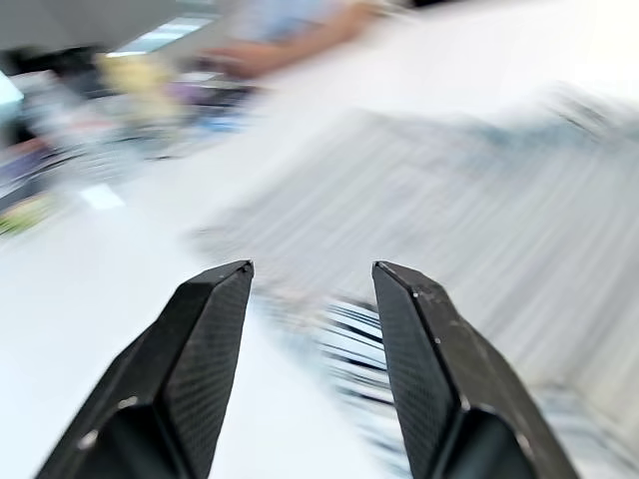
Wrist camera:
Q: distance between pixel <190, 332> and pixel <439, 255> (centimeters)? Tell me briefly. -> Roughly 19.9 centimeters.
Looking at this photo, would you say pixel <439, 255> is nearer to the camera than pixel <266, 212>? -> Yes
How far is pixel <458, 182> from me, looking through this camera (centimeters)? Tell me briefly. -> Pixel <458, 182> sits about 27.5 centimeters away.
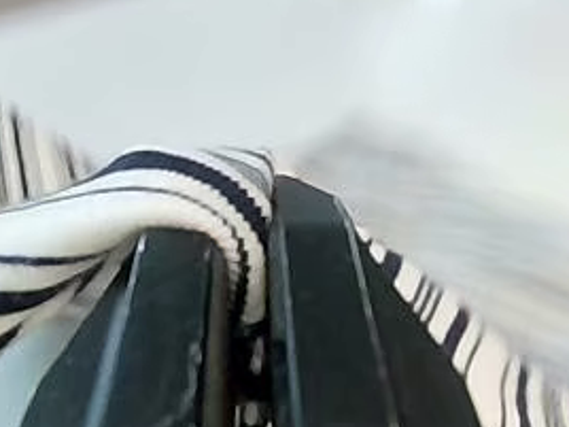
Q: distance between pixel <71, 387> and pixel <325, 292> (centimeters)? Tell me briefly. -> Roughly 2.7 centimeters.
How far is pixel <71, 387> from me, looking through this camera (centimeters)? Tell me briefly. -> Pixel <71, 387> sits about 6.3 centimeters away.
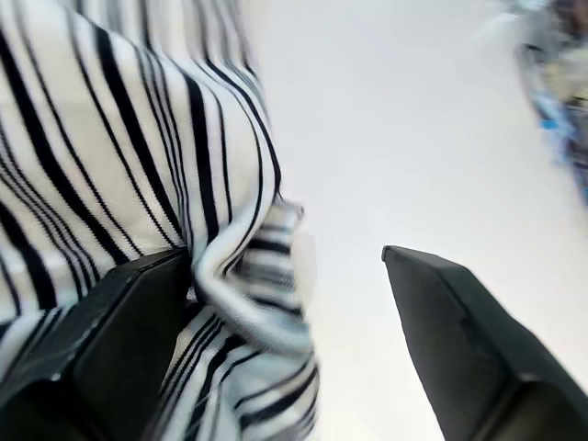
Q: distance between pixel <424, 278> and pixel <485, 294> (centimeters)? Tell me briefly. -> Roughly 1.5 centimeters.
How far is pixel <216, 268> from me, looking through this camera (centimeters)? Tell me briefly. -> Pixel <216, 268> sits about 9.0 centimeters away.
